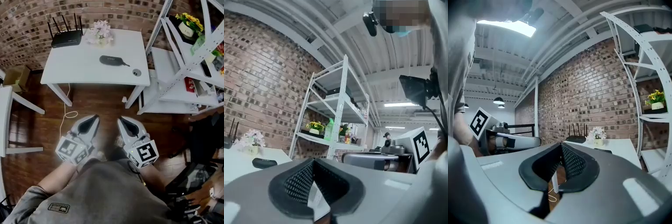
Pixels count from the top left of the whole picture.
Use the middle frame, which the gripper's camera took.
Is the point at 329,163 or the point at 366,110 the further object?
the point at 366,110

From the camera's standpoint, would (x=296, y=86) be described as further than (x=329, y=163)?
Yes

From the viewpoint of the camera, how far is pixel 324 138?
2.558 ft

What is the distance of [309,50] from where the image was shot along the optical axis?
1219 mm

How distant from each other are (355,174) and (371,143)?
6.289 m

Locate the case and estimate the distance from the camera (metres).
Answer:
(264, 163), 0.292 metres

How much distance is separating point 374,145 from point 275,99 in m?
6.052

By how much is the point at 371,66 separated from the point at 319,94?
1.711m

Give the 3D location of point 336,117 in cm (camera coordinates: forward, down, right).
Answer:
(64.8, 4.0, 0.7)

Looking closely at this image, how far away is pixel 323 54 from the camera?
155.7 cm

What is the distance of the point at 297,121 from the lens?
973 millimetres

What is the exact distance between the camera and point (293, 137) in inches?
33.90

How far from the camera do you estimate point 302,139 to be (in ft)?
3.353

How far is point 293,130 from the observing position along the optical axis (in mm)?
924

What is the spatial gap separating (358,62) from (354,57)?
64.4cm

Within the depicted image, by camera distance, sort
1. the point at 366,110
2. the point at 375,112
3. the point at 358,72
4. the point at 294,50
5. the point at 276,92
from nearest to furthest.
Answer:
the point at 276,92, the point at 294,50, the point at 366,110, the point at 358,72, the point at 375,112

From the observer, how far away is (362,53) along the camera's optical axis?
5.786ft

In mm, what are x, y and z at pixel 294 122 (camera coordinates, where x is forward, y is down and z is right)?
(944, 141, -532)
